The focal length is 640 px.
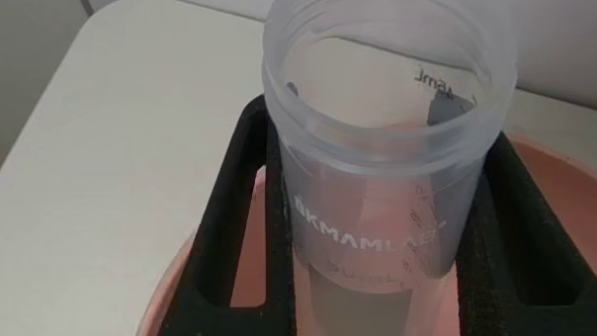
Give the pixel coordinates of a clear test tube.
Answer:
(378, 217)

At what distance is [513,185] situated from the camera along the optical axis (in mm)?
98

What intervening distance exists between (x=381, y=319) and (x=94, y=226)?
0.151 meters

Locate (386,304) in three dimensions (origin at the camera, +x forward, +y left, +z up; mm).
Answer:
(117, -16, -25)

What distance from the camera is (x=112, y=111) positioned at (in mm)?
260

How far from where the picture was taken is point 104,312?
0.230m

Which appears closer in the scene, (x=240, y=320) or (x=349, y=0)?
(x=240, y=320)

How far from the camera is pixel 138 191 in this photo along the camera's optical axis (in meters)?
0.247

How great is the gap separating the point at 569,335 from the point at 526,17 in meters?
0.169

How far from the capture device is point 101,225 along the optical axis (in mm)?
242

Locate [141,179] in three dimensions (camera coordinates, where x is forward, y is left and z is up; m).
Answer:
(0.248, 0.060, -0.004)

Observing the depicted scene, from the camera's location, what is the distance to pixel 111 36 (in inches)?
10.80

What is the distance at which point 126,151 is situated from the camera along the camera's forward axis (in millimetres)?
253

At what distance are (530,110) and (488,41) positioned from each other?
0.535ft

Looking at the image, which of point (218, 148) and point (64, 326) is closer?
point (64, 326)

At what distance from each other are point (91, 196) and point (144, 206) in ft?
0.070

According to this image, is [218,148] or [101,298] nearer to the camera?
[101,298]

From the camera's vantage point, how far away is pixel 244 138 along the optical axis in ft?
0.367
